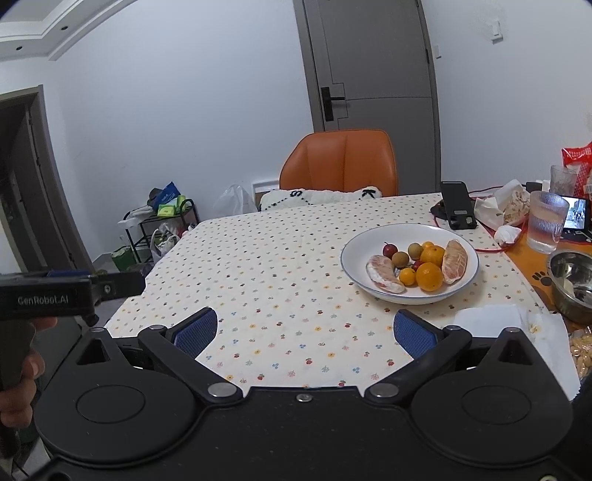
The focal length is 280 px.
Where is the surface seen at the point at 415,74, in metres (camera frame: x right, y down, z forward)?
(0.746, -1.150, 1.499)

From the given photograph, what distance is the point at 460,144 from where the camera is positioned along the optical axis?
4.569 feet

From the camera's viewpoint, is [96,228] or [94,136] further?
[96,228]

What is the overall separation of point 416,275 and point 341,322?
120 millimetres

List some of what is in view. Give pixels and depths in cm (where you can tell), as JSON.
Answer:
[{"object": "steel bowl", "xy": [571, 281]}, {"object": "phone", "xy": [457, 205], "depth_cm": 51.2}, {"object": "glass", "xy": [546, 222]}, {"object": "dark red plum", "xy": [389, 249], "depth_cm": 42.7}, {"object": "white bowl", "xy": [355, 255], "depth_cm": 42.8}]

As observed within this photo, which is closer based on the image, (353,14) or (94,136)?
(353,14)

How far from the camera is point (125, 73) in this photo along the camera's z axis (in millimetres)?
1554

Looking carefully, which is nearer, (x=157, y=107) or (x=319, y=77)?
(x=319, y=77)

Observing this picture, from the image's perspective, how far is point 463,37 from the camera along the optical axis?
95.6 cm

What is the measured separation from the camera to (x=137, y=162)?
1912mm

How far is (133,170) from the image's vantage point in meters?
1.944

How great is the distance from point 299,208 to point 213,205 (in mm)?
1511

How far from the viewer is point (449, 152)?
157.3 cm

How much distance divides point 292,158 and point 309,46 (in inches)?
41.29

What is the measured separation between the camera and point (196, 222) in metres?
2.077

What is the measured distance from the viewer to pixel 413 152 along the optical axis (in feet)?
5.775

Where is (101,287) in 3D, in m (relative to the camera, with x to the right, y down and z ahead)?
(-0.133, 0.028, 0.144)

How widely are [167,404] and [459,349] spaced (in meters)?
0.081
